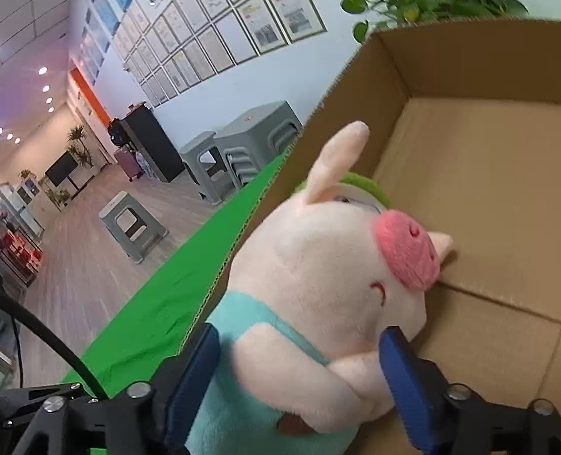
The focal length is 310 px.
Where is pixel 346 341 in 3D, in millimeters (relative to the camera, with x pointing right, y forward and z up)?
(25, 111, -44)

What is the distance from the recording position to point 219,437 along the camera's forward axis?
9.4cm

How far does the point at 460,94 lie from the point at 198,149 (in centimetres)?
220.2

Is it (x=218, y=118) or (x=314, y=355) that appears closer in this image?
(x=314, y=355)

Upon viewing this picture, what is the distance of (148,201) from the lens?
123.44 inches

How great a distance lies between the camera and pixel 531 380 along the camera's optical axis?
0.327 ft

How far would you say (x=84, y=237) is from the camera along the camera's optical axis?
354.3 centimetres

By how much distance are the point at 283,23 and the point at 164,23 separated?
1094 millimetres

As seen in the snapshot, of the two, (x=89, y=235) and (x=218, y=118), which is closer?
(x=218, y=118)

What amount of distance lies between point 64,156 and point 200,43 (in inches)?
211.50

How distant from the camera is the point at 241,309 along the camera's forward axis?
0.394ft

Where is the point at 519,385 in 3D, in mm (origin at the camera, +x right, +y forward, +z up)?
(116, 102, -76)

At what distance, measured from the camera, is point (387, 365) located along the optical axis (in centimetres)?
9.3

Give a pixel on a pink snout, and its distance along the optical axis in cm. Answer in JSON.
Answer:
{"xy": [406, 254], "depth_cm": 12.1}

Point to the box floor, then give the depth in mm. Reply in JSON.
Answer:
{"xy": [549, 252], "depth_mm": 125}

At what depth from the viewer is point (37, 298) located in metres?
3.133

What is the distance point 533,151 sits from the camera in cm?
15.8

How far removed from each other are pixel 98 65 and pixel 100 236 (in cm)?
223.9

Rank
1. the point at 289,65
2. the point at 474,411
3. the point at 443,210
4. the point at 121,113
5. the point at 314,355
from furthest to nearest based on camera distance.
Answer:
the point at 121,113, the point at 289,65, the point at 443,210, the point at 314,355, the point at 474,411
